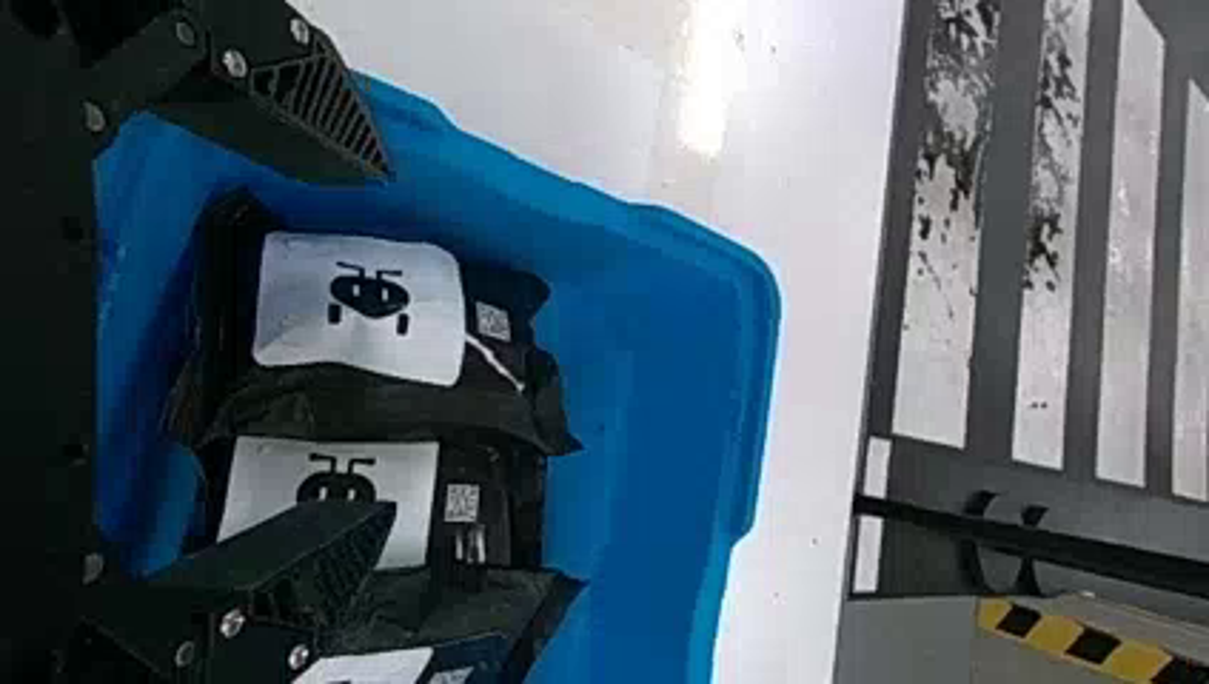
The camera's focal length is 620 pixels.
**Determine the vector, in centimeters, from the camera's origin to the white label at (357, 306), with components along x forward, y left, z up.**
(20.0, 8.3, 1.1)

